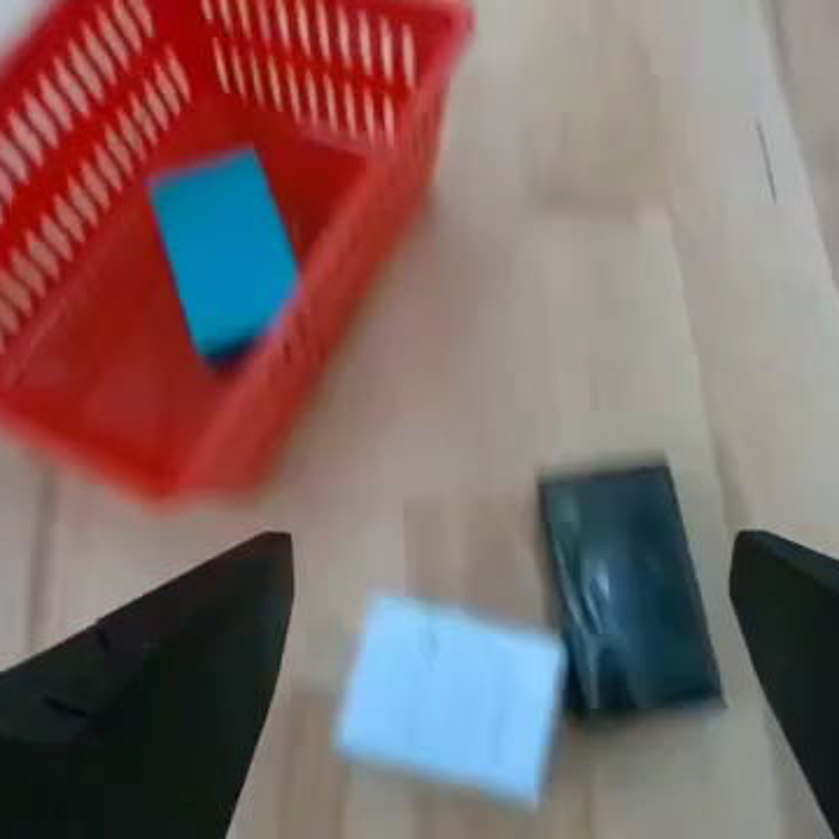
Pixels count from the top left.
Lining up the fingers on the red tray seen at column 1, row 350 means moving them 14.2 cm left and 0.1 cm up.
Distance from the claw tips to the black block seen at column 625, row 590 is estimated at 8.0 cm.
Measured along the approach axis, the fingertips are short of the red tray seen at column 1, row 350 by 11.7 cm.
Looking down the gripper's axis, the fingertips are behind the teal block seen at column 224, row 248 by 12.5 cm.
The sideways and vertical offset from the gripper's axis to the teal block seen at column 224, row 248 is 7.5 cm left and 2.9 cm up.
